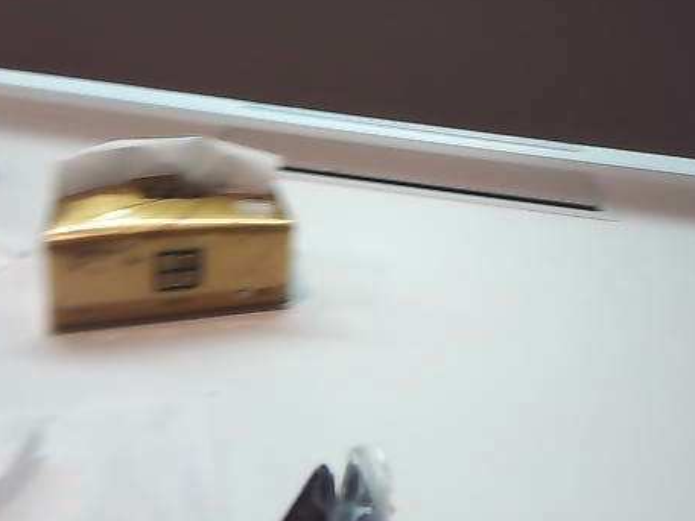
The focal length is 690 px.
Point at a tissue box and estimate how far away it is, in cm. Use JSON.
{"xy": [131, 252], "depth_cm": 38.1}
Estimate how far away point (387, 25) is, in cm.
69.5
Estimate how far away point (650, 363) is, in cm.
42.5
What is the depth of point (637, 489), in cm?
33.1
